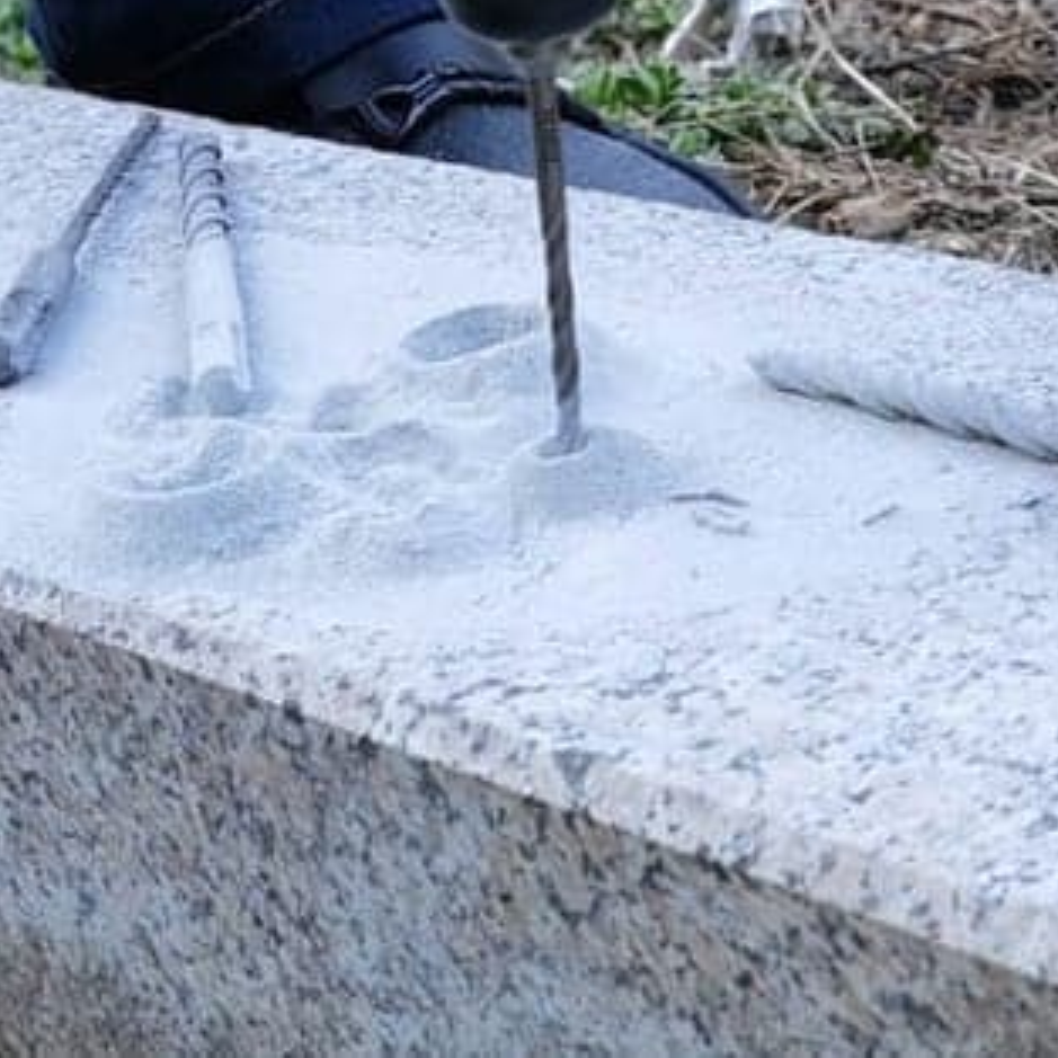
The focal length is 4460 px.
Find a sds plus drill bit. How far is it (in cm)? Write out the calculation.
Location: (556, 248)
Edges: (542, 49), (572, 454)
Apparent size = √((572 − 542)² + (454 − 49)²) = 406 px
True size ≈ 7.2 cm
Distance from the camera = focal length × true size / apparent size = 4460 × 7.2 / 406 = 79.1 cm
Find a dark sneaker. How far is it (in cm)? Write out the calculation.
Location: (491, 119)
Edges: (312, 79), (755, 211)
Apparent size = √((755 − 312)² + (211 − 79)²) = 462 px
True size ≈ 10.7 cm
Distance from the camera = focal length × true size / apparent size = 4460 × 10.7 / 462 = 103.3 cm
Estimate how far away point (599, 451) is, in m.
0.811
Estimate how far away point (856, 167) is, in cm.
119.1
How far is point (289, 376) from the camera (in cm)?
84.8
